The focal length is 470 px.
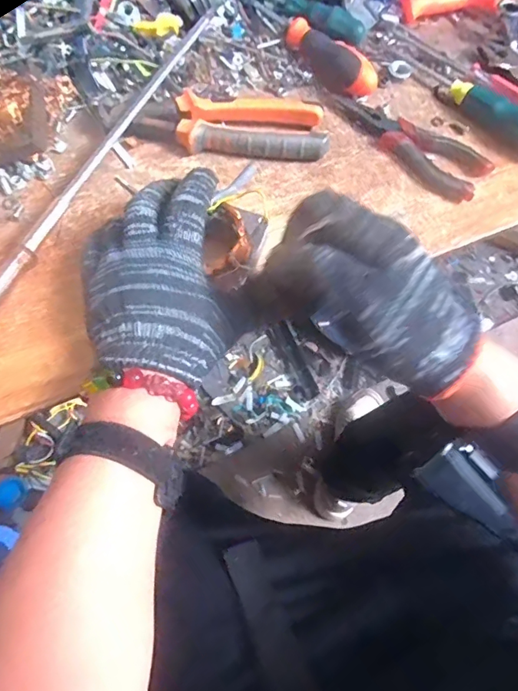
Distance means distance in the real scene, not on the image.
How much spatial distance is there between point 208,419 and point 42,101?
78.3cm

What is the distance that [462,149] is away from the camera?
16.39 inches

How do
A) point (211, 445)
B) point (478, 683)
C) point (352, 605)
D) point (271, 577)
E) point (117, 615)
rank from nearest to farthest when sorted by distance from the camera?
point (117, 615) → point (478, 683) → point (352, 605) → point (271, 577) → point (211, 445)

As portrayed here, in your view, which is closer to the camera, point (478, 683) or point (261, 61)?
point (478, 683)

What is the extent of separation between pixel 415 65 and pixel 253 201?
0.238 metres

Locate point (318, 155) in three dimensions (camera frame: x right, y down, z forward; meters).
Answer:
(0.052, -0.166, 0.404)

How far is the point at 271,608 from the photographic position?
0.404m

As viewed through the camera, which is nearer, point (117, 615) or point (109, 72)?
point (117, 615)

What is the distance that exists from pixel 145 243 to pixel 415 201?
0.805 ft

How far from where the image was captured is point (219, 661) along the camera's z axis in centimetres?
37.7

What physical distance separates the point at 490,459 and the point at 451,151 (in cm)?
28.4

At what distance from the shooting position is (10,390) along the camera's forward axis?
1.073ft

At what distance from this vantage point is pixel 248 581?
42.4cm

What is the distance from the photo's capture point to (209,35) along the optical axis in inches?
18.02

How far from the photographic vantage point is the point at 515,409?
25.7cm

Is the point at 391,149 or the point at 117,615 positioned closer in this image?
the point at 117,615

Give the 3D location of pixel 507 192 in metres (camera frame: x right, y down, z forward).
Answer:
(0.226, -0.139, 0.420)

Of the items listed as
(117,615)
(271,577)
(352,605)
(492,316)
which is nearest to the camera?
(117,615)

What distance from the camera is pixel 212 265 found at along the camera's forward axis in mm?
327

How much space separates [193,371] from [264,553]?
231mm

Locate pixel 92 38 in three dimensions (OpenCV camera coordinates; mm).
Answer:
(-157, -288, 429)

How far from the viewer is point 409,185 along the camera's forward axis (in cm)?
41.4

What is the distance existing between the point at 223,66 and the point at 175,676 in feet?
1.751
